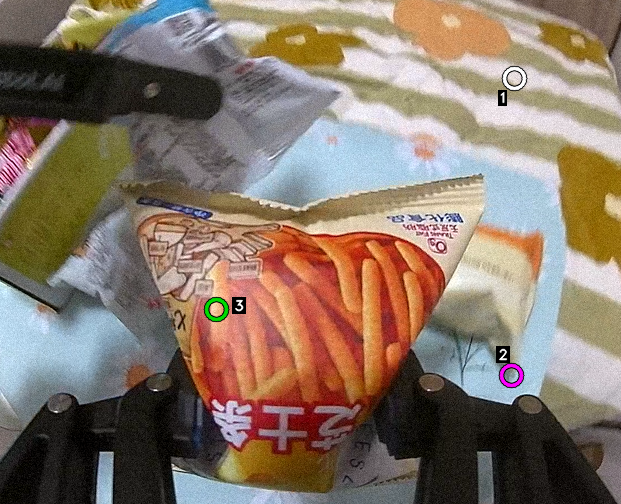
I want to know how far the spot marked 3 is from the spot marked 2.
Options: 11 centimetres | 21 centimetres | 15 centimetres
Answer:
21 centimetres
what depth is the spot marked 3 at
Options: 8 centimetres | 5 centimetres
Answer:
8 centimetres
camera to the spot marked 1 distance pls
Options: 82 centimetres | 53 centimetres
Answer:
53 centimetres
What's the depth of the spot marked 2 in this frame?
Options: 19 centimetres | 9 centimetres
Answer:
19 centimetres
